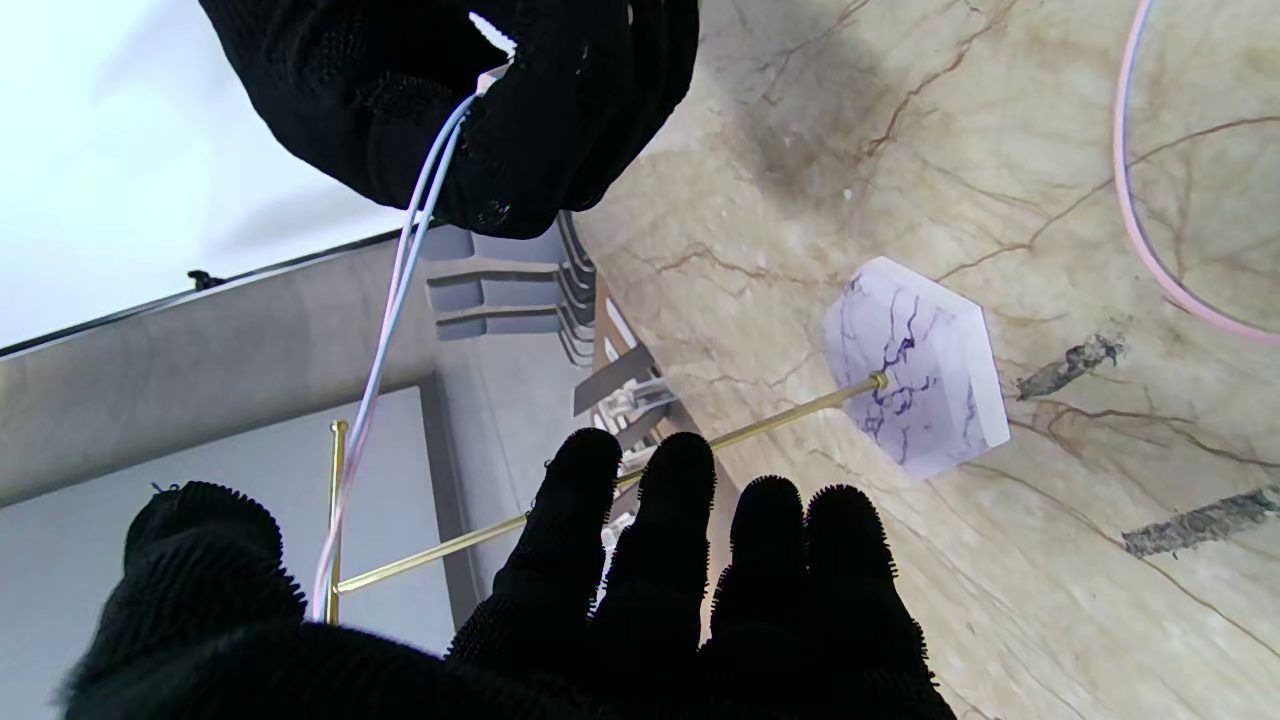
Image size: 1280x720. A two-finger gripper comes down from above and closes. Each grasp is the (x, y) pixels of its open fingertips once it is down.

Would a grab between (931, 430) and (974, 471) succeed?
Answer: No

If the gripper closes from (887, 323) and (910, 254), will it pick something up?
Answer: No

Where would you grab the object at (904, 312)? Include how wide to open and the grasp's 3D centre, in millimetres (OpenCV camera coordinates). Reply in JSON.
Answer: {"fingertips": [[780, 387], [805, 444]], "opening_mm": 25, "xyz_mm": [70, 15, 227]}

